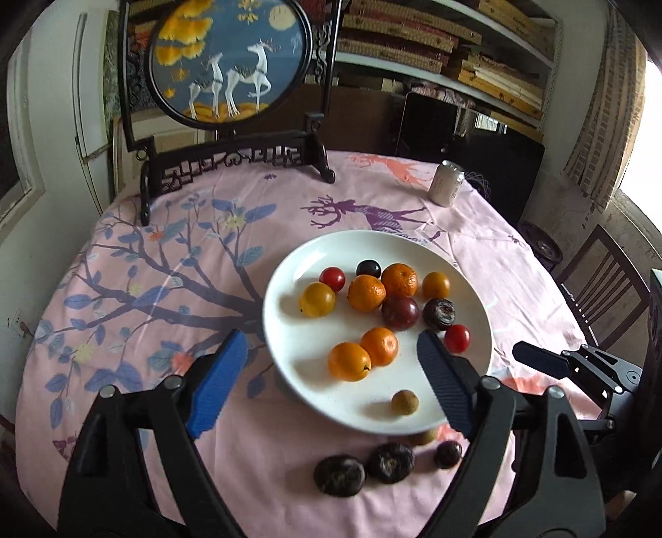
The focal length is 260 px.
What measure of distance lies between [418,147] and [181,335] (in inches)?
48.08

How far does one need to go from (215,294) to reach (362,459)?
23.8cm

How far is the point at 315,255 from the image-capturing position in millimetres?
309

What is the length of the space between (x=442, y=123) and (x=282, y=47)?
3.146 ft

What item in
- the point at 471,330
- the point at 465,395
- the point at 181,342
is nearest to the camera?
the point at 465,395

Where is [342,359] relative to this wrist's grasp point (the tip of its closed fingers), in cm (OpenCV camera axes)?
(1.0, 4.7, 7.4)

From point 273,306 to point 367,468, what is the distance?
0.578 feet

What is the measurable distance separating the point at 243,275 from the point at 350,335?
0.149m

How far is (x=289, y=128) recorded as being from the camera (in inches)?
41.33

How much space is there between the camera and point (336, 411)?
0.590ft

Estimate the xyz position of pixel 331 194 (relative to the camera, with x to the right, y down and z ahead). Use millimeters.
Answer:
(0, -130, 474)

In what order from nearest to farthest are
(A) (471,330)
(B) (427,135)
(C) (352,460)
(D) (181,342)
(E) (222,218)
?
(C) (352,460)
(D) (181,342)
(A) (471,330)
(E) (222,218)
(B) (427,135)

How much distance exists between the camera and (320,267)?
0.308m

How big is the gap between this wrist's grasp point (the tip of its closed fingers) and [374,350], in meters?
0.108

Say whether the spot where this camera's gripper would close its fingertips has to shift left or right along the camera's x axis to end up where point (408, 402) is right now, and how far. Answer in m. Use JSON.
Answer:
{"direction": "right", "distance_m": 0.068}

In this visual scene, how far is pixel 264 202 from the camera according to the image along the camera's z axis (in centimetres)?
42.0

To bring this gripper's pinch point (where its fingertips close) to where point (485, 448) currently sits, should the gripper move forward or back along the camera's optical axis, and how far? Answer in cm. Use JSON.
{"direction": "back", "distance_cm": 8.7}

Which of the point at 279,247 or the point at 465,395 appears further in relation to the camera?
the point at 279,247

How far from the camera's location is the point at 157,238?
0.333 metres

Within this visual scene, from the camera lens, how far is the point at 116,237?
1.043ft

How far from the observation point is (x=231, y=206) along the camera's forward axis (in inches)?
15.71

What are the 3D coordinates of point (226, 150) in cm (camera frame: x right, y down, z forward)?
(-20.0, -21.3, 42.3)

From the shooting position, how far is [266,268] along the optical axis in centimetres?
31.4

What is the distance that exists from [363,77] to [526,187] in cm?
116.5

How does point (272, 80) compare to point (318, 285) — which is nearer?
point (318, 285)

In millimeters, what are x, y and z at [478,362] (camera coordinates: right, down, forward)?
(158, 107, 223)

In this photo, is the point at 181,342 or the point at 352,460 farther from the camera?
the point at 181,342
